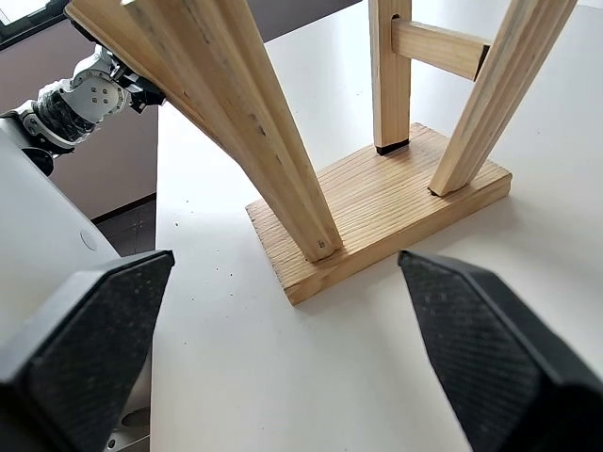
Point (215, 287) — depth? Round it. The scene depth at point (215, 287) is 31 cm.
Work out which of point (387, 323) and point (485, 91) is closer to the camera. Of point (387, 323) and point (485, 91), nearest the camera position is point (485, 91).
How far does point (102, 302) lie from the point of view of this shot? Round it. Measured from the camera, point (102, 302) is 7 cm away.
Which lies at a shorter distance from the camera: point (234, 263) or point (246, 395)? Of the two, point (234, 263) and point (246, 395), the one nearest the camera is point (246, 395).
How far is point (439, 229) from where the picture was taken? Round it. From the viewpoint of this photo, point (439, 229) is 27 cm away.
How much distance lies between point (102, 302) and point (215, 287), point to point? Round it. The segment joining point (102, 302) and point (215, 287) has a length of 25 cm.
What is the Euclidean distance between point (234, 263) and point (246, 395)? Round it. In the real scene, point (234, 263) and point (246, 395) are separated by 14 cm, point to point.
